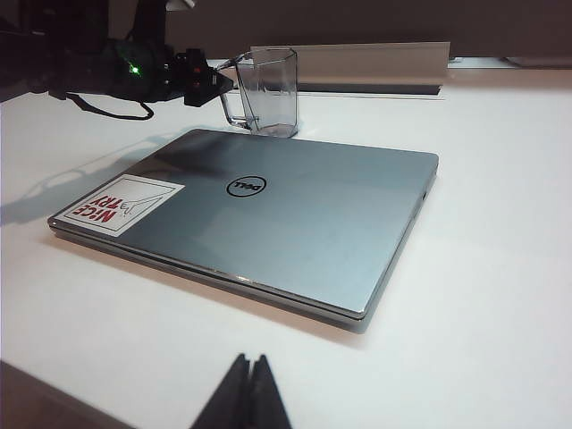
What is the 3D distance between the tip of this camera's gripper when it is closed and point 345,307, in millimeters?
175

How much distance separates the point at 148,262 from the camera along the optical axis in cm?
34.5

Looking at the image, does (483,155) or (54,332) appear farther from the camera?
(483,155)

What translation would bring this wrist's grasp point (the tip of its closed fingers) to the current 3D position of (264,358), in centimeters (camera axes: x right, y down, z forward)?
(-0.8, 5.4, 16.0)

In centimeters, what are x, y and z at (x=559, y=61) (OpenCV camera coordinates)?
(42.3, -24.0, 64.2)

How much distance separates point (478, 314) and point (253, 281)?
0.154 metres

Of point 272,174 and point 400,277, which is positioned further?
point 272,174

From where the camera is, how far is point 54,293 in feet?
1.097

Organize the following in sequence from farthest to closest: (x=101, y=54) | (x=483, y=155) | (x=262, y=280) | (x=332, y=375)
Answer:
(x=483, y=155), (x=101, y=54), (x=262, y=280), (x=332, y=375)

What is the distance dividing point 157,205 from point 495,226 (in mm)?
306

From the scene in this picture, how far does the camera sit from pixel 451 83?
25.69 inches

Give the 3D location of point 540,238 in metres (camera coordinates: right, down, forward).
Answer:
(0.198, 0.020, 0.324)

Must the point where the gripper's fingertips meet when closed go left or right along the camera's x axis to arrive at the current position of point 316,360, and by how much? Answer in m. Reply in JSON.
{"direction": "right", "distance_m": 0.025}

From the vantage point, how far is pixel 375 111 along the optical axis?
0.593 metres

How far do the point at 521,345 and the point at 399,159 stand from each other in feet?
0.716

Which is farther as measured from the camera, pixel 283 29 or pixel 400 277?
pixel 283 29

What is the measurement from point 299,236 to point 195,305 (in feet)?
0.317

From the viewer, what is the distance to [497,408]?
0.711 ft

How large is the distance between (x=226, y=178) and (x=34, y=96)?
705mm

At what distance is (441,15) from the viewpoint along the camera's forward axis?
663mm

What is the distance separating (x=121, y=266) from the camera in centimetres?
35.4

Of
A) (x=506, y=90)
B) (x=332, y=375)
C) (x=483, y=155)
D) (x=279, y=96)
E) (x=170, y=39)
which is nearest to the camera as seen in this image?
(x=332, y=375)

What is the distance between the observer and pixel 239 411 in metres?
0.084

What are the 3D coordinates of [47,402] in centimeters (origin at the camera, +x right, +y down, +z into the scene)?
(-16.2, 12.6, 27.1)

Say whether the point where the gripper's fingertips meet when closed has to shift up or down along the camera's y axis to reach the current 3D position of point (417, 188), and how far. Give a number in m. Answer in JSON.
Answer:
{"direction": "up", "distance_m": 0.060}

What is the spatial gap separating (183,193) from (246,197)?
68 mm

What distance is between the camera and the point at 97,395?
251mm
